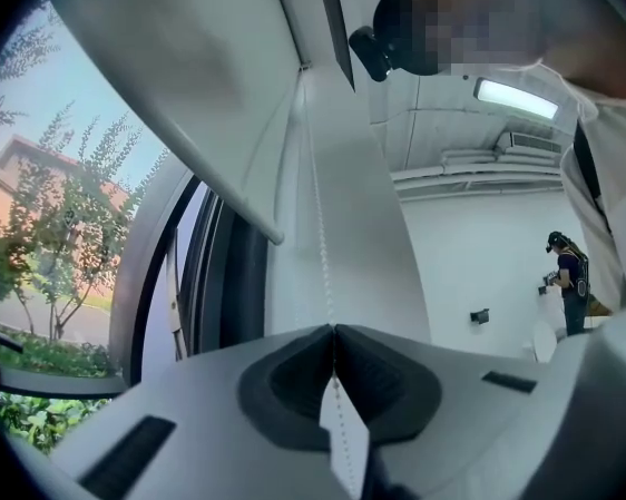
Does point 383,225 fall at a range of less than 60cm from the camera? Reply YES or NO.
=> YES
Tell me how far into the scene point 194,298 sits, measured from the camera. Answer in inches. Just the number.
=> 7.7
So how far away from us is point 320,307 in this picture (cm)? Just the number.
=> 23.0
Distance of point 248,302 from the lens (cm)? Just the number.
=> 22.9
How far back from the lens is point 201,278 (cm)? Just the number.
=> 20.3
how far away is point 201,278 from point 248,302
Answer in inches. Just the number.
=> 2.8
